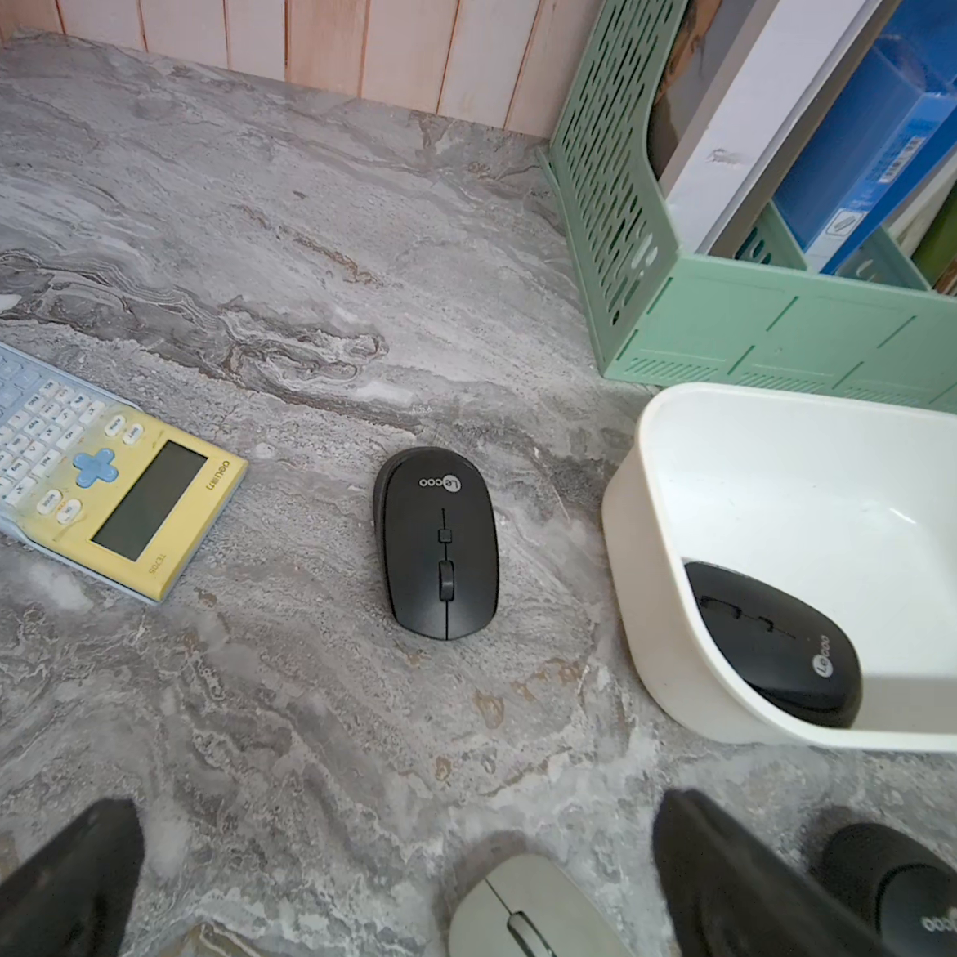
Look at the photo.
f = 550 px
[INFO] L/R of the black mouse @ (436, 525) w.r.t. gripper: right
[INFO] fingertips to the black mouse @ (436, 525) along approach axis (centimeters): 16.2
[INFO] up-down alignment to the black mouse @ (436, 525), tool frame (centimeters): 3.8 down
